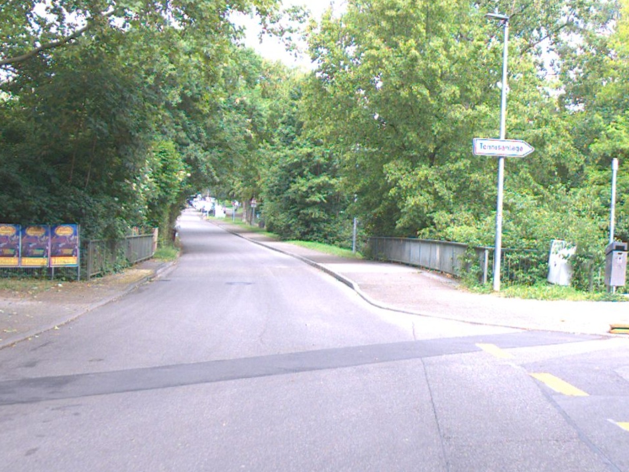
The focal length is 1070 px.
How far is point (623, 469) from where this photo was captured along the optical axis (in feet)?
22.9

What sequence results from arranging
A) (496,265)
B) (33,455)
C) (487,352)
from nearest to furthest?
(33,455) → (487,352) → (496,265)

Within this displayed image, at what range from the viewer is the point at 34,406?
9.56 metres

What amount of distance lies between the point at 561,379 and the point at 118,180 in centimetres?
1980

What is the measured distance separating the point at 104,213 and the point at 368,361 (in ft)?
57.6

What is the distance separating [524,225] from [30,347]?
1530cm

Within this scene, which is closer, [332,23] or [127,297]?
[127,297]

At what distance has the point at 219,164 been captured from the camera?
5827cm

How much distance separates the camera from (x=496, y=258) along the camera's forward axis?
2642 centimetres

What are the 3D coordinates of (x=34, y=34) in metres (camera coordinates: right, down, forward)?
(-8.71, -6.00, 34.33)

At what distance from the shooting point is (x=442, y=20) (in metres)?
40.2

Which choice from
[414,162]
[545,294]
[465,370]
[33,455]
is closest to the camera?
[33,455]

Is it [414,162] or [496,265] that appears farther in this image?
[414,162]

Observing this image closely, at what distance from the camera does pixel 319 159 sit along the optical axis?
76545 mm

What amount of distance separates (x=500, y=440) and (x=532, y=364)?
185 inches

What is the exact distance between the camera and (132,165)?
27.0m

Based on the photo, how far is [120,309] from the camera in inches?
796

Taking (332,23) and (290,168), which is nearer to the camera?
(332,23)

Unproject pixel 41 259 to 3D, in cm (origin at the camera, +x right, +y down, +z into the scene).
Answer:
(-680, 56, 2741)

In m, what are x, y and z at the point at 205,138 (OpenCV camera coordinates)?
(-5.68, -4.87, 56.80)

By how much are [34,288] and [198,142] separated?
3296 cm

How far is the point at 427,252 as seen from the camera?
35463 mm

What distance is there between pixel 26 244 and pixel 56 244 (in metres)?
0.75
